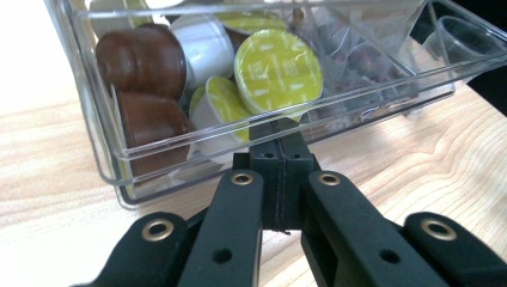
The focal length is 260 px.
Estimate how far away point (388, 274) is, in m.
0.046
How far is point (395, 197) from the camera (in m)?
0.237
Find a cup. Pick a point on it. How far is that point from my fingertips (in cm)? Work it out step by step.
Where the fingertips would meet: pixel (275, 160), depth: about 11.4 cm
Cup: pixel (197, 30), depth: about 15.2 cm
Ahead = object depth - fingertip depth = 15.2 - 11.4 = 3.8 cm
Right of the fingertips: about -4.2 cm
Down from the fingertips: about -7.4 cm
Distance = sqrt(ahead^2 + right^2 + down^2) = sqrt(3.8^2 + (-4.2)^2 + (-7.4)^2) = 9.3 cm
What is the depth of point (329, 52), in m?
0.210
